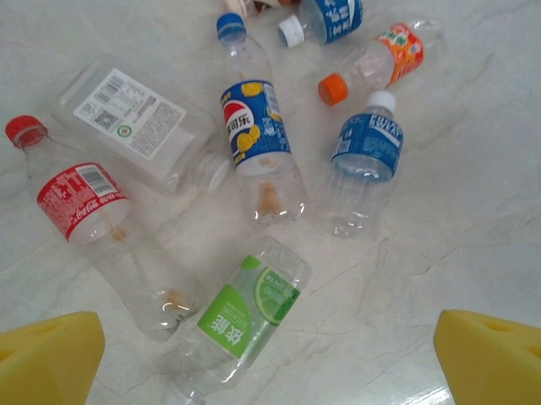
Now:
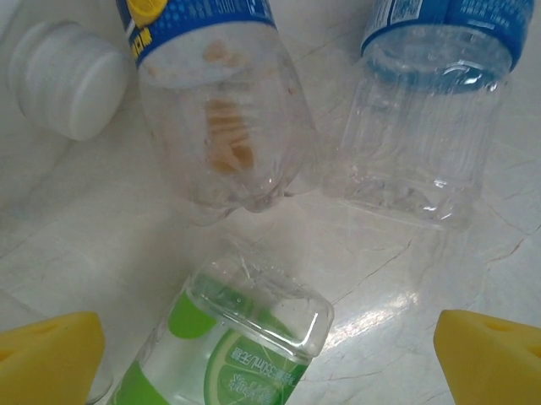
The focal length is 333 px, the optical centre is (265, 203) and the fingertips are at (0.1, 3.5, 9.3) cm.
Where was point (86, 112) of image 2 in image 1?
[215, 182]
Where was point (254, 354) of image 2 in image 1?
[275, 279]
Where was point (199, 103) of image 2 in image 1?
[258, 181]
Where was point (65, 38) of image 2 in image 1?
[212, 155]
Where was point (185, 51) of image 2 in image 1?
[255, 161]
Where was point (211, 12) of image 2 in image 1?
[267, 148]
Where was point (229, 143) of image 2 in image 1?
[270, 198]
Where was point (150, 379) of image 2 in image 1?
[230, 284]
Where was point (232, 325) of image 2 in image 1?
[267, 265]
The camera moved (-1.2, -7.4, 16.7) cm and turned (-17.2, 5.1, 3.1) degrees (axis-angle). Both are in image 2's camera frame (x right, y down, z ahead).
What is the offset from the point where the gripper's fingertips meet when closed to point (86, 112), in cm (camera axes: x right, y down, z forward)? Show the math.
Match in image 1: (215, 182)
Lens distortion: small
Without the rotation = (215, 182) rotated by (17.2, -5.1, -3.1) degrees = (176, 79)
Disparity in x = 176 - 86 = 90 px
Pixels from centre = 176 - 265 = -89 px
Depth = (focal length · move right - pixels from centre · move ahead) / disparity = (333 · (-1.2) - (-89) · 16.7) / 90 = (-399.6 - (-1486.3)) / 90 = 1086.7 / 90 = 12.1 cm
Right of the camera = (x - centre x) · depth / focal length = (86 - 265) · 12.1 / 333 = -6.5 cm
Down from the camera = (y - centre y) · depth / focal length = (112 - 203) · 12.1 / 333 = -3.3 cm
Offset = (right, down, depth) - fingertips = (-6.5, -3.3, 12.1) - (0.1, 3.5, 9.3) = (-6.6, -6.8, 2.8) cm
Would closing now pinch that exact spot? no
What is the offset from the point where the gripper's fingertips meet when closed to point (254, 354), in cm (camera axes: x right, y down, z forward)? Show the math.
Match in image 1: (275, 279)
Lens distortion: small
Without the rotation = (275, 279) rotated by (17.2, -5.1, -3.1) degrees = (247, 178)
Disparity in y = 178 - 354 = -176 px
Pixels from centre = 178 - 203 = -25 px
Depth = (focal length · move down - pixels from centre · move ahead) / disparity = (333 · (-7.4) - (-25) · 16.7) / (-176) = (-2464.2 - (-417.5)) / (-176) = -2046.7 / (-176) = 11.6 cm
Right of the camera = (x - centre x) · depth / focal length = (254 - 265) · 11.6 / 333 = -0.4 cm
Down from the camera = (y - centre y) · depth / focal length = (354 - 203) · 11.6 / 333 = 5.3 cm
Offset = (right, down, depth) - fingertips = (-0.4, 5.3, 11.6) - (0.1, 3.5, 9.3) = (-0.5, 1.8, 2.3) cm
Would closing now pinch that exact spot? no
